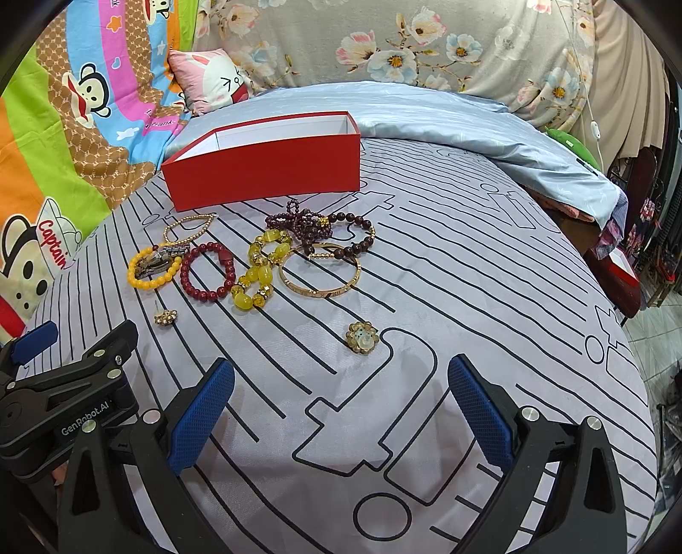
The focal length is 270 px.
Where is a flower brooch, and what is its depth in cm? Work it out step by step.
Location: (362, 337)
Edge pixels: (356, 353), (368, 322)
Apparent size = sqrt((368 - 356)^2 + (353 - 322)^2) = 33 px
True size: about 1.9 cm
Distance = focal length * true size / apparent size = 270 * 1.9 / 33 = 15.5 cm
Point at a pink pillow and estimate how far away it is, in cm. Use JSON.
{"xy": [213, 82], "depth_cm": 70.6}
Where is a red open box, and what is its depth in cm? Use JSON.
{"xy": [264, 170], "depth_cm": 24.8}
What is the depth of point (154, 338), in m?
0.149
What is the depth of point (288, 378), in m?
0.134
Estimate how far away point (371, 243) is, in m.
0.209
